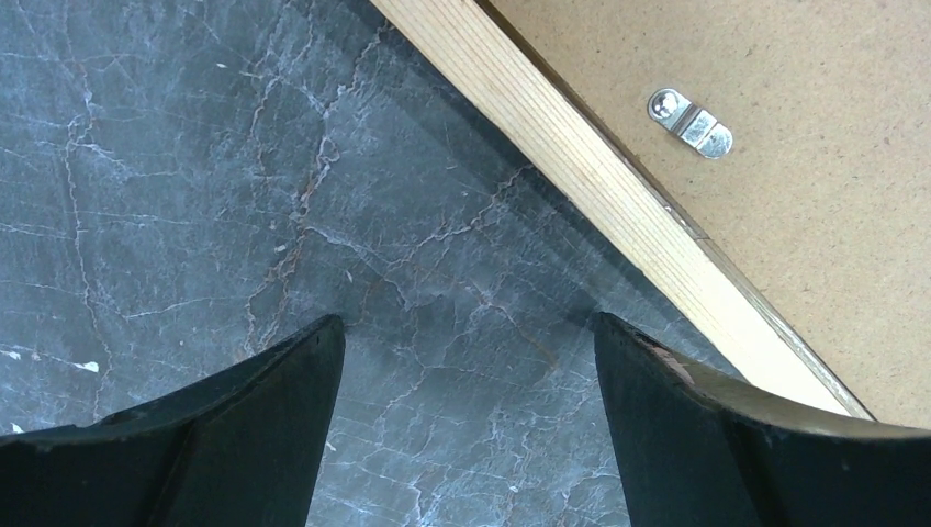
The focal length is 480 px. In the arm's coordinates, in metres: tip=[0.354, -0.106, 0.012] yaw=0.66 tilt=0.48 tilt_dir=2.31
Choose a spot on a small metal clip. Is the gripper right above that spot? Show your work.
Small metal clip: pixel (683, 118)
Spot straight below the gripper: (466, 320)
Offset right in the image: about 0.052 m
Offset up in the image: about 0.064 m
Image right, in the arm's axes = (cos(yaw), sin(yaw)) = (cos(0.66), sin(0.66)) = (0.790, 0.613)
Image up, in the arm's axes = (-sin(yaw), cos(yaw)) = (-0.613, 0.790)
Move = offset right * image right + offset up * image up = 0.052 * (0.790, 0.613) + 0.064 * (-0.613, 0.790) = (0.002, 0.082) m
Target = tip + move = (0.354, -0.106) + (0.002, 0.082) = (0.356, -0.024) m
Distance to move = sqrt(0.002^2 + 0.082^2) = 0.082 m
Lined up (within 0.02 m)? 0.082 >= 0.02, so no
